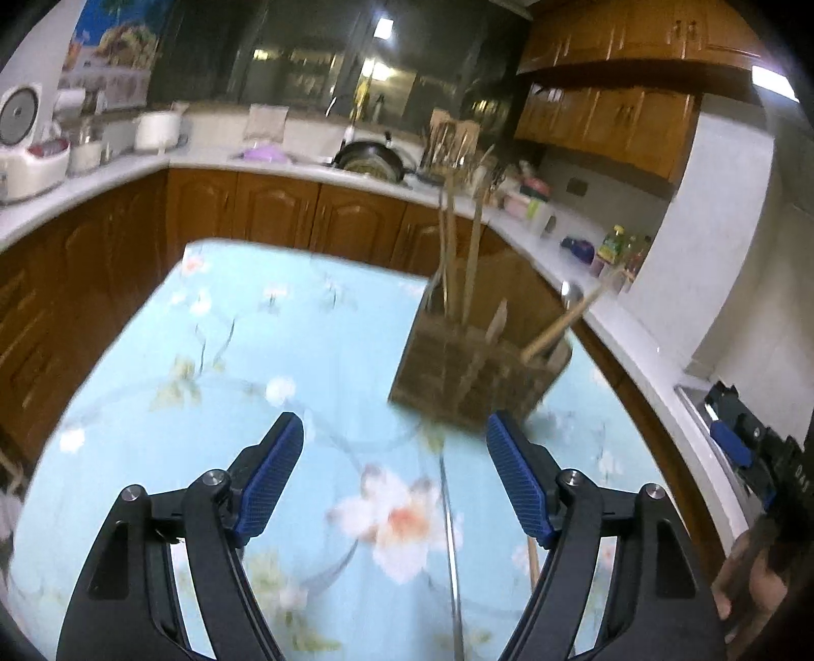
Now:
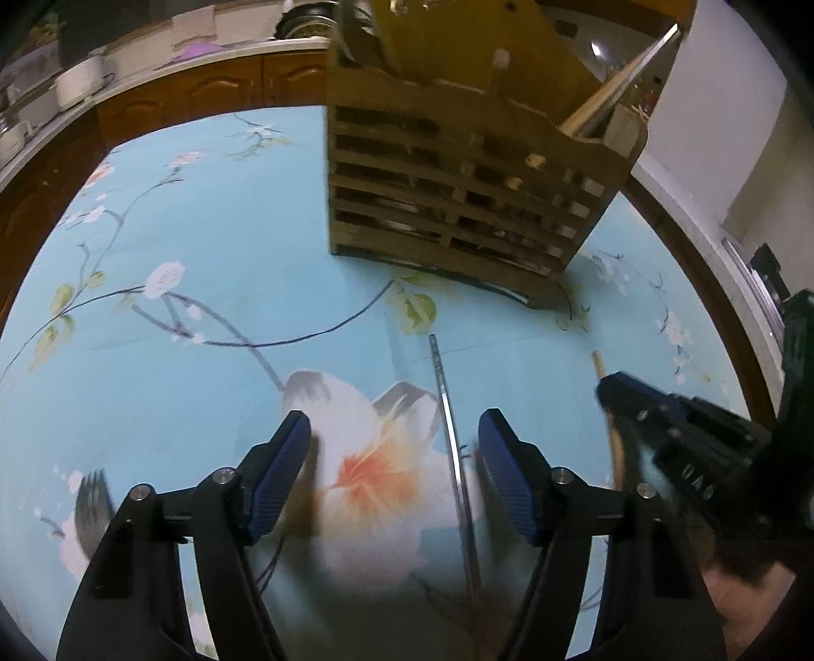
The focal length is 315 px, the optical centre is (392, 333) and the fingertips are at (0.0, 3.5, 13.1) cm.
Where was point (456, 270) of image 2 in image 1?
[457, 422]
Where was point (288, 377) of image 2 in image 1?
[364, 466]
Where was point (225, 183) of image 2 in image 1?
[315, 329]
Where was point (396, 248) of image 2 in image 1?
[427, 405]
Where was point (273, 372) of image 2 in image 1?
[356, 462]
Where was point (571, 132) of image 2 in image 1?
[531, 354]
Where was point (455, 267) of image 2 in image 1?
[457, 420]
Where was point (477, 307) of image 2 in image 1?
[466, 444]
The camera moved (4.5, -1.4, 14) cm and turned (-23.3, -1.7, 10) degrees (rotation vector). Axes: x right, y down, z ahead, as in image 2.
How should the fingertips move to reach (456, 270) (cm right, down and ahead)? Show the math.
In image 1: (457, 422)
Lens distortion: too large to triangulate
Estimated depth ≈ 18.4 cm
Right of the camera = (x − centre x) × depth ÷ focal length = (456 − 392) × 18.4 ÷ 315 = 3.7 cm
Down from the camera = (y − centre y) × depth ÷ focal length = (270 − 333) × 18.4 ÷ 315 = -3.7 cm
From the fingertips = (right, down, depth) − fingertips = (3.7, -3.7, 18.4) − (0.0, 3.5, 13.1) = (3.7, -7.2, 5.3) cm
Between the fingers? no
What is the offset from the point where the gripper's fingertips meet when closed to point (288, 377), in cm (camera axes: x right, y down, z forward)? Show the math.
In image 1: (364, 466)
Lens distortion: small
Without the rotation = (364, 466) rotated by (23.3, 1.7, -10) degrees = (386, 333)
Shift in x = 386 − 288 = 98 px
Pixels from centre = 386 − 392 = -6 px
Depth = (focal length × move right − pixels from centre × move ahead) ÷ shift = (315 × 4.5 − (-6) × 14) ÷ 98 = (1417.5 − (-84)) ÷ 98 = 1501.5 ÷ 98 = 15.3 cm
Right of the camera ≈ -5.3 cm
Down from the camera ≈ 2.2 cm
From the fingertips = (right, down, depth) − fingertips = (-5.3, 2.2, 15.3) − (0.0, 3.5, 13.1) = (-5.3, -1.3, 2.2) cm
Between the fingers? no
